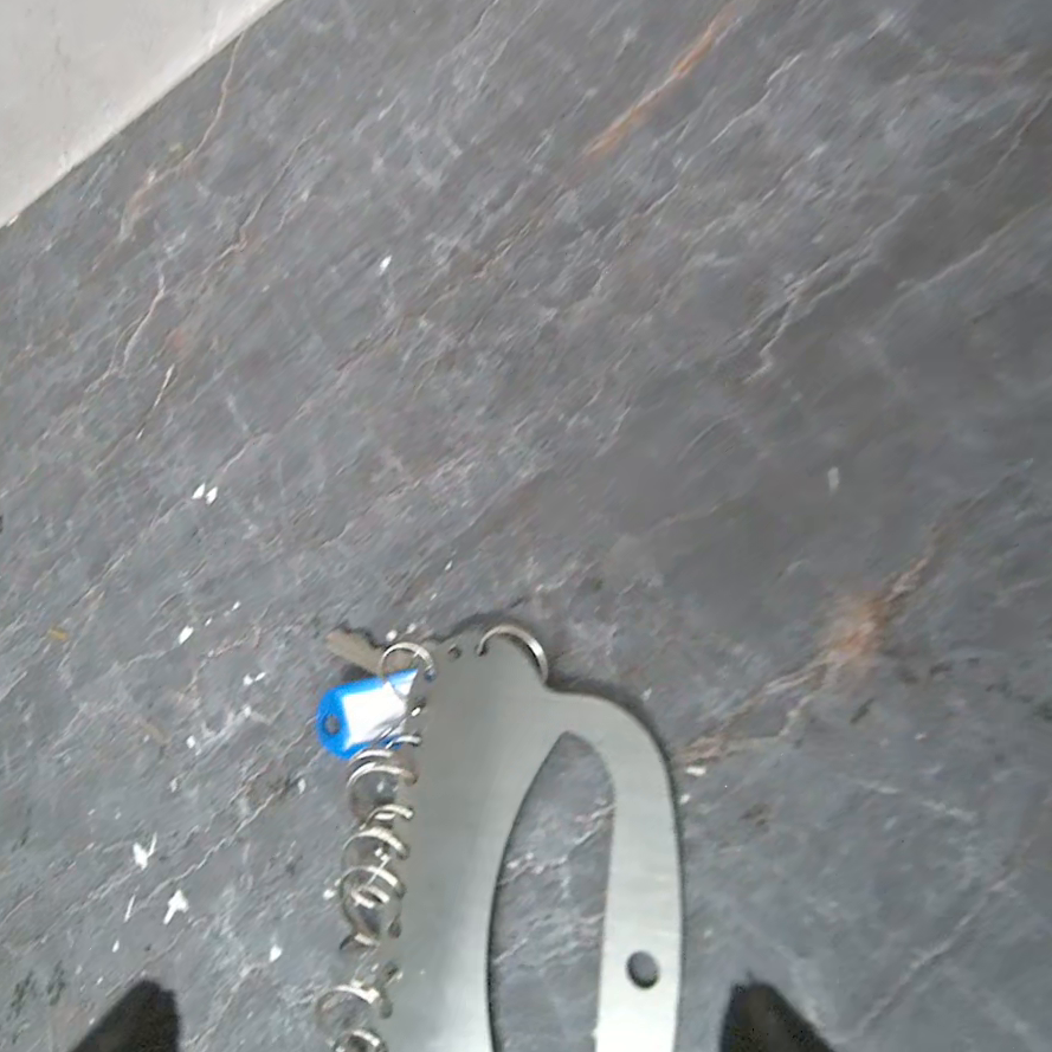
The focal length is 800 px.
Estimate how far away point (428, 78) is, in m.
0.310
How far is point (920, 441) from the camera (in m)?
0.199
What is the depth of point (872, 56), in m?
0.227
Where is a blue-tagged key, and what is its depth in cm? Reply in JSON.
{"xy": [365, 707], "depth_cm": 25.0}
